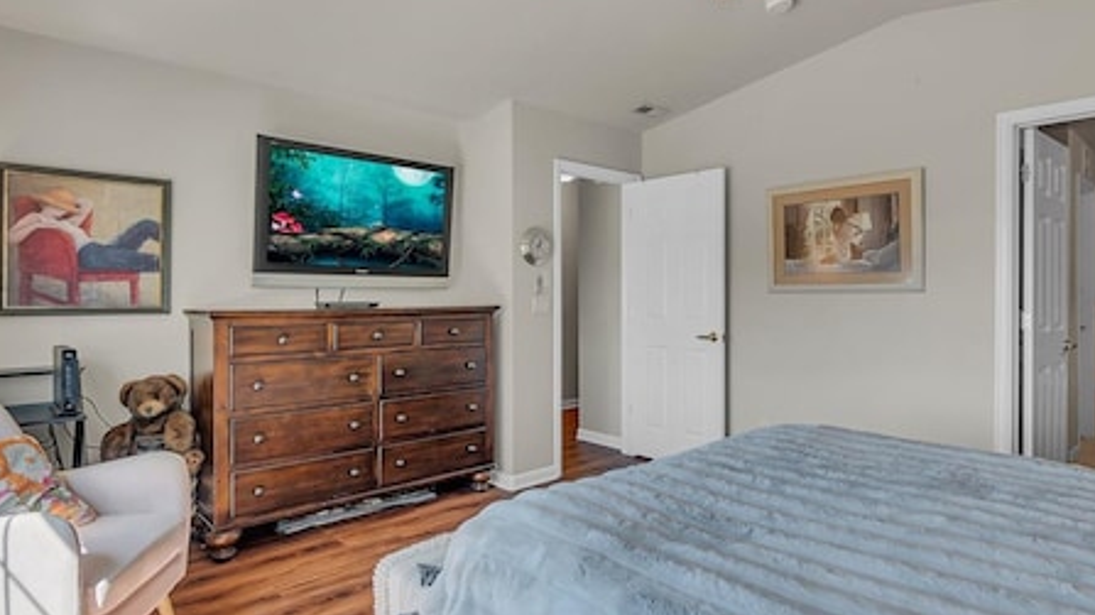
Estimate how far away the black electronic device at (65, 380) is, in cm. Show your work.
Edge pixels: (66, 345), (68, 415)
True size ≈ 30.3 cm
Size in pixels = √((68 − 66)² + (415 − 345)²) = 70 px
Focal length ≈ 640 px
Depth = focal length × true size / size in pixels = 640 × 30.3 / 70 = 277.0 cm
